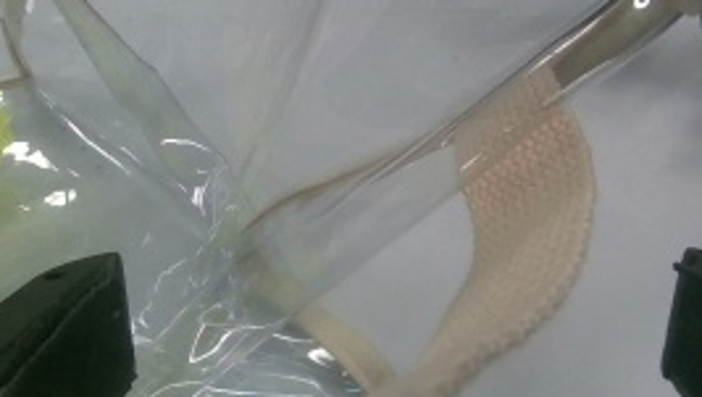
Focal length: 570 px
The estimated depth of the point at (653,151) from the camera is 0.31 meters.
From the viewpoint of this photo, the point at (611,190) is 0.28 meters away.
In this photo, of the point at (537,151) and the point at (456,1), the one closer to the camera is the point at (537,151).
Looking at the point at (298,19) and the point at (545,103), what sits nearer the lens is the point at (545,103).
The camera is separated from the point at (251,393) by 0.16 meters.
The 3D distance between the point at (611,190) and the point at (456,1) comes to 0.23 meters.
The point at (298,19) lies at a distance from the point at (653,151) of about 0.23 meters.
